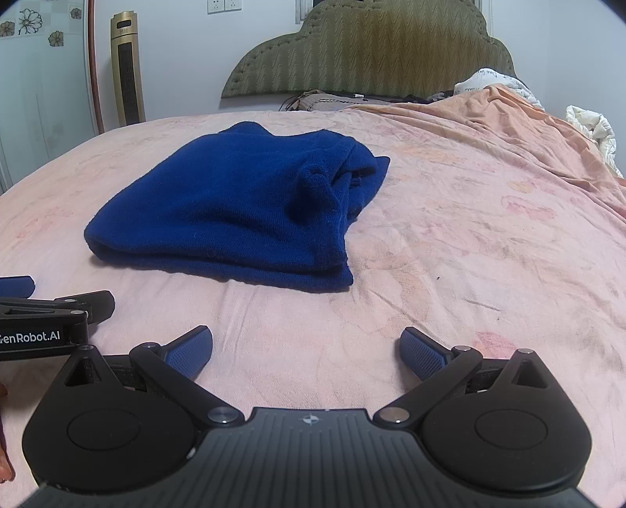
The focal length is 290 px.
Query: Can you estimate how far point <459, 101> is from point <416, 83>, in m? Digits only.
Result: 0.869
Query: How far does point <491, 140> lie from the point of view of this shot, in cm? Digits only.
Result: 44.7
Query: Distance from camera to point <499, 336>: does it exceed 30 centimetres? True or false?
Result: False.
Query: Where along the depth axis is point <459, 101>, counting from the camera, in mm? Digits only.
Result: 652
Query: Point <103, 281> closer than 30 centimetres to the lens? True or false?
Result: True.
